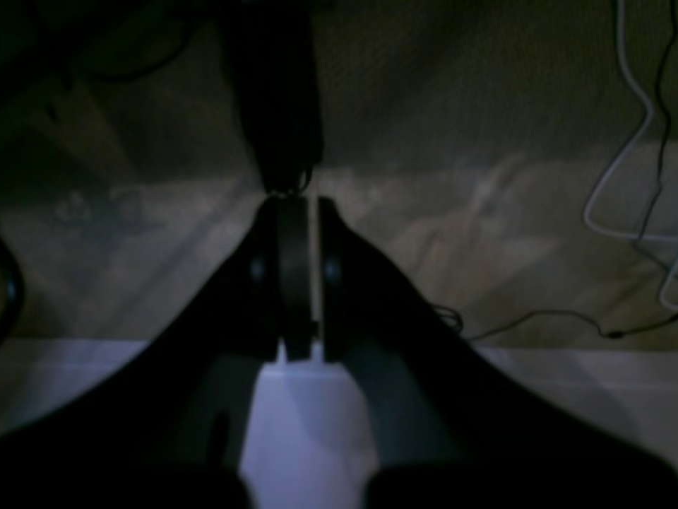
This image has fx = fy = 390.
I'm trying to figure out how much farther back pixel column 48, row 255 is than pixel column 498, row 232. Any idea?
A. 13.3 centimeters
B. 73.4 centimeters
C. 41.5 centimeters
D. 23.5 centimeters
A. 13.3 centimeters

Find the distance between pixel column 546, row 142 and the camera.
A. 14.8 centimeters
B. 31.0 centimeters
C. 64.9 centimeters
C. 64.9 centimeters

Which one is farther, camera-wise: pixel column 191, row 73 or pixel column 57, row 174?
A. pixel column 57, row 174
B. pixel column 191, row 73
A. pixel column 57, row 174

